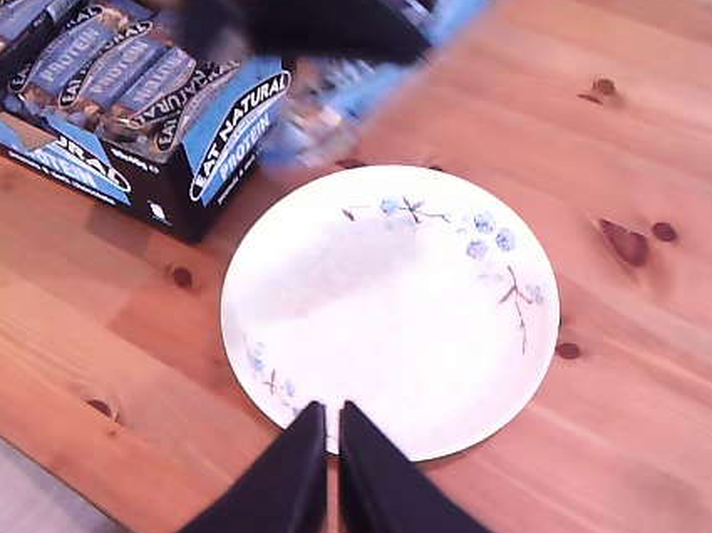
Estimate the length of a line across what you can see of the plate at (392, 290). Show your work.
Real size ≈ 19.2 cm
Opposite edges: (221, 294), (556, 328)
Apparent size = √((556 − 221)² + (328 − 294)²) = 337 px
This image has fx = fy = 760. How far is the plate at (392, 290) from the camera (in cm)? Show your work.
Distance from the camera = focal length × real size ÷ apparent size = 760 × 19.2 ÷ 337 = 43.3 cm
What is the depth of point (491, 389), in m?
0.425
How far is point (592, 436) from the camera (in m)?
0.423
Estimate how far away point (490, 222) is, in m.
0.470
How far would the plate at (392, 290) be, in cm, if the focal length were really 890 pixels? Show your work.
Distance from the camera = focal length × real size ÷ apparent size = 890 × 19.2 ÷ 337 = 50.7 cm
